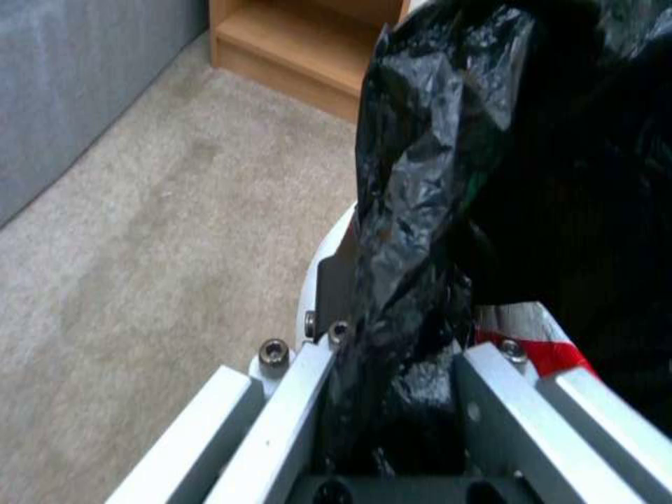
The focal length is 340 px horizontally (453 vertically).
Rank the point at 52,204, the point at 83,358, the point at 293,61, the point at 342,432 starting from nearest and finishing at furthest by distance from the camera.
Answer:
1. the point at 342,432
2. the point at 83,358
3. the point at 52,204
4. the point at 293,61

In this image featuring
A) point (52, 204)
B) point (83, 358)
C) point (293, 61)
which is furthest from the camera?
point (293, 61)

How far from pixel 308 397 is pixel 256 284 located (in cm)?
42.9

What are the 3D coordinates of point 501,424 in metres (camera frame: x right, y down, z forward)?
(0.037, 0.029, 0.076)

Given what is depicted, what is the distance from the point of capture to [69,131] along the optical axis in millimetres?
511

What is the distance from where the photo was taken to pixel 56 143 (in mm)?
492

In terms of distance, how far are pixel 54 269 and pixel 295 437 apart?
51.3 centimetres

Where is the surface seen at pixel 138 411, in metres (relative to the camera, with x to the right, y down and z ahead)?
(-0.218, 0.133, 0.375)

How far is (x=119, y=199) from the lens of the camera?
522 mm

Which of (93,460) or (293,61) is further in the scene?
(293,61)

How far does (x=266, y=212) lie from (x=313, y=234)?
85 mm

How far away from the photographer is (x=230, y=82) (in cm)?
75.5

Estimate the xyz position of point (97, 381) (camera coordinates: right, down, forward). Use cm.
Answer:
(-26.8, 11.0, 38.2)

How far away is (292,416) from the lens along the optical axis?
75 mm

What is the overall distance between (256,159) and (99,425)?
1.310 feet

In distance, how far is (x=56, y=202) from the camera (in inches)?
19.43

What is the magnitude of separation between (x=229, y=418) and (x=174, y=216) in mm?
510

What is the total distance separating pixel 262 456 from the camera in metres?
0.067

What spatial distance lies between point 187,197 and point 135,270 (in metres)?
0.128

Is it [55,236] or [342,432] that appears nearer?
[342,432]

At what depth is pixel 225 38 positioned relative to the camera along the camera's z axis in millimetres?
736

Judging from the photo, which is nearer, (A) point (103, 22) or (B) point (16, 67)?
(B) point (16, 67)

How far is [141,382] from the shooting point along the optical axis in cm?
39.2
